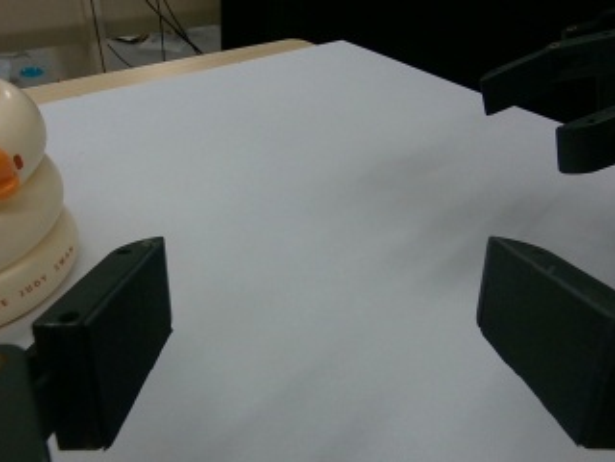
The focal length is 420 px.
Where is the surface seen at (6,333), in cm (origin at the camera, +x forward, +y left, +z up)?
(19.6, 14.6, -5.0)

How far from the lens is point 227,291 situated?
0.24 m

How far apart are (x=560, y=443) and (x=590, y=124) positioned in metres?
0.14

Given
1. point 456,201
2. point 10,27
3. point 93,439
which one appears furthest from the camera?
point 10,27

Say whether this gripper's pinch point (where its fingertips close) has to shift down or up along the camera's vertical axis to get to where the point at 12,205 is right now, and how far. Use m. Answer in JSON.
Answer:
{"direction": "up", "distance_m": 0.019}

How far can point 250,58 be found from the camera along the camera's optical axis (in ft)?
1.95

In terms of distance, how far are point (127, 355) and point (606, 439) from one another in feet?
0.28

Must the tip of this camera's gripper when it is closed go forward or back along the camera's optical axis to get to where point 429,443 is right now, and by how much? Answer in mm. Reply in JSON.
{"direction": "forward", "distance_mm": 73}

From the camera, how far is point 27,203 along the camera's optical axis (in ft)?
0.59

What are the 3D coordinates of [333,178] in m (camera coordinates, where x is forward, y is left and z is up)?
(0.345, -0.021, 0.044)

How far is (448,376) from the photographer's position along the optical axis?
8.46 inches

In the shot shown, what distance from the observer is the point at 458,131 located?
0.44m

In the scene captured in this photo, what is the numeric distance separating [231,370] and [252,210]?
128 mm

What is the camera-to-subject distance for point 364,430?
18.7cm

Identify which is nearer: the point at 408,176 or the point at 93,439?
the point at 93,439

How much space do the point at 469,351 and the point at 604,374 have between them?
6.75 inches

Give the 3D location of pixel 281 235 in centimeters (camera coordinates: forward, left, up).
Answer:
(28.1, 1.8, -0.3)

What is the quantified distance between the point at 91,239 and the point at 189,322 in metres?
0.09

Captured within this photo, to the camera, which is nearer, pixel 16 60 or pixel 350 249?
pixel 350 249

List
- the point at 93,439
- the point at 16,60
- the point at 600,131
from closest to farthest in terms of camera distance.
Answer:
the point at 93,439 < the point at 600,131 < the point at 16,60

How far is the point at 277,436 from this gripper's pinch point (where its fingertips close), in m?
0.11

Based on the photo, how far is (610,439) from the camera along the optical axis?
0.233 ft

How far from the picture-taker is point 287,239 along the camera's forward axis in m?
0.28

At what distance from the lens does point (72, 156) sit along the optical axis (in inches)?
12.65

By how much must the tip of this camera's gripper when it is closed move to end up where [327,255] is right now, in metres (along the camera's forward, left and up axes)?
(0.159, -0.008, -0.008)

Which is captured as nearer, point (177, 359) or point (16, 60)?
point (177, 359)

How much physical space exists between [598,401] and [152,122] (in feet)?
1.26
